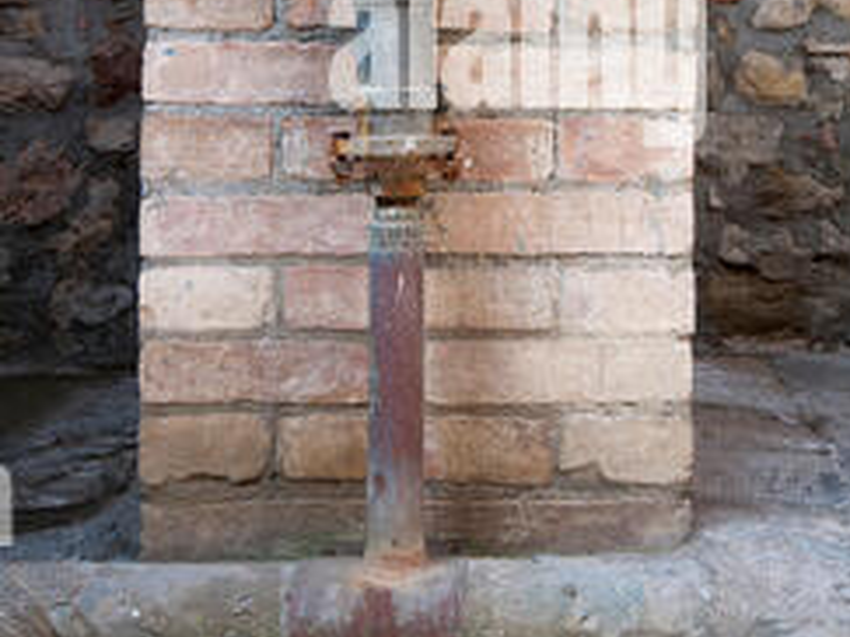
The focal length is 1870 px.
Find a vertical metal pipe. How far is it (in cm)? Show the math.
Location: (397, 386)
Endpoints: (393, 558), (397, 204)
Size in the image = √((397 − 393)² + (558 − 204)²) = 354 px
True size ≈ 31.4 cm
Depth = focal length × true size / size in the image = 1870 × 31.4 / 354 = 165.9 cm
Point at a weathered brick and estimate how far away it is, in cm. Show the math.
Location: (442, 449)
Endpoints: (278, 446), (550, 453)
Size in the image = √((550 − 278)² + (453 − 446)²) = 272 px
True size ≈ 26.2 cm
Depth = focal length × true size / size in the image = 1870 × 26.2 / 272 = 180.1 cm
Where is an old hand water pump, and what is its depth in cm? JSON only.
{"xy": [411, 152], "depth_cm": 163.1}
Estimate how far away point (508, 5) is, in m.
1.787
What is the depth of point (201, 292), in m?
1.779
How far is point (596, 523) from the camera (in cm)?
179.7
